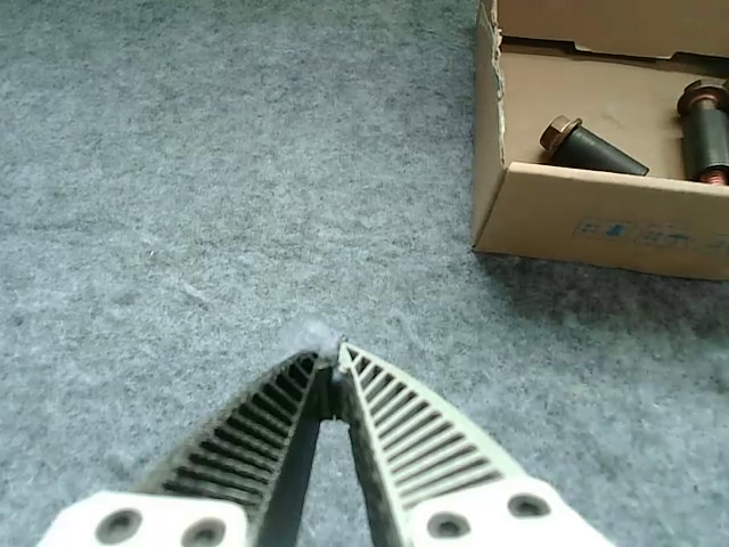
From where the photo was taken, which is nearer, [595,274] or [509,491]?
[509,491]

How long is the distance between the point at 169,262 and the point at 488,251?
0.420 feet

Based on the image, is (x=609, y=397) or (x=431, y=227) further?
(x=431, y=227)

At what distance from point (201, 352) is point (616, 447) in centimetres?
14.7

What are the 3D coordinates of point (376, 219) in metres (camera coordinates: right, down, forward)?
(0.005, -0.023, 0.217)

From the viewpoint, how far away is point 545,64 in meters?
0.265

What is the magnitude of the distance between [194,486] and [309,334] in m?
0.107

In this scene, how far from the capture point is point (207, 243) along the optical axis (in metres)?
0.209

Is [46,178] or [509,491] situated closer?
[509,491]

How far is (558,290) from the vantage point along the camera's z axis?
20.2 cm

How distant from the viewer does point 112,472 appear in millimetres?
165

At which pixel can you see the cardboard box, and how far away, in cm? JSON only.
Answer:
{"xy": [592, 218], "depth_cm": 18.0}

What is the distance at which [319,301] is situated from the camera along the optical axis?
19.7 centimetres

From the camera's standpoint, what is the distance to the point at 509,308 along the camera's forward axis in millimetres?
197

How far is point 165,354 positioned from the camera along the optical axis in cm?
18.5

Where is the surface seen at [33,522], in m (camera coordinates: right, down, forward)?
(-0.102, 0.076, 0.157)

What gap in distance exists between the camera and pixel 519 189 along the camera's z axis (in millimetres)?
173

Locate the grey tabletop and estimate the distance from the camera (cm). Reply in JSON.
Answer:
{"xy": [171, 171], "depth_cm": 22.7}

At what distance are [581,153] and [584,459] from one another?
123mm
